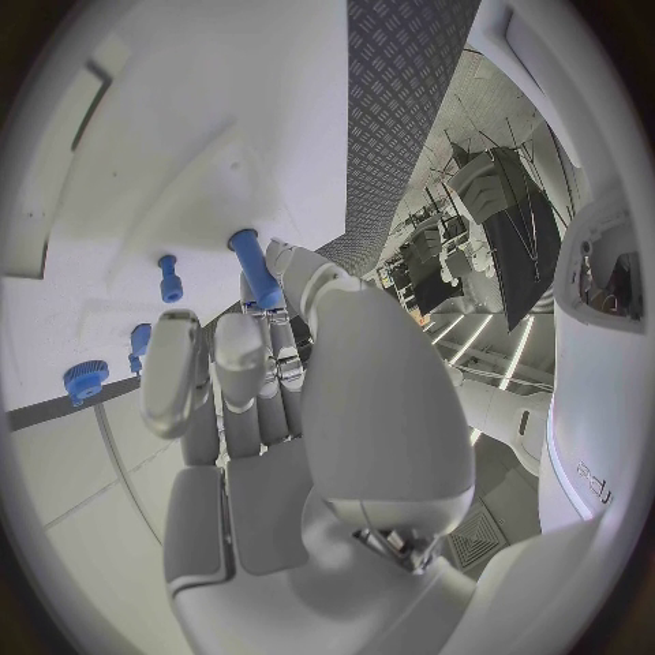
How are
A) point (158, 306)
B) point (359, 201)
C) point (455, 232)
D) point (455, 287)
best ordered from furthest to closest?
point (455, 287) → point (455, 232) → point (359, 201) → point (158, 306)

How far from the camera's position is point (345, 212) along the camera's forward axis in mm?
166

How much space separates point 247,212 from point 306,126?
5.2cm

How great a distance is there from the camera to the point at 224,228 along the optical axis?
96 millimetres

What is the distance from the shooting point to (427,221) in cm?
148.8

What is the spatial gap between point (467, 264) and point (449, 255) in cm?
22.5

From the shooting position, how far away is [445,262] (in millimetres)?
1866

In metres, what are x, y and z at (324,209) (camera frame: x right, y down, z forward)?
(0.002, -0.078, 0.139)

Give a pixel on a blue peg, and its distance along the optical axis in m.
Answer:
(257, 268), 0.108 m

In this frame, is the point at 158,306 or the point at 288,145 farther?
the point at 158,306

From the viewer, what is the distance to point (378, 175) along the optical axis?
0.13 metres

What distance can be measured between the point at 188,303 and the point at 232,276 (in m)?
0.05

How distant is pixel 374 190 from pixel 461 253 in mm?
2231

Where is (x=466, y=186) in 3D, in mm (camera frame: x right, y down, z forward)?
(1026, -806, 915)

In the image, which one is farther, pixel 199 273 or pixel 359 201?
pixel 359 201

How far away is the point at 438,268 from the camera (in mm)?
2177

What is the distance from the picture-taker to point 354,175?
0.12 meters

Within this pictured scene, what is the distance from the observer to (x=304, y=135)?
6.9 cm
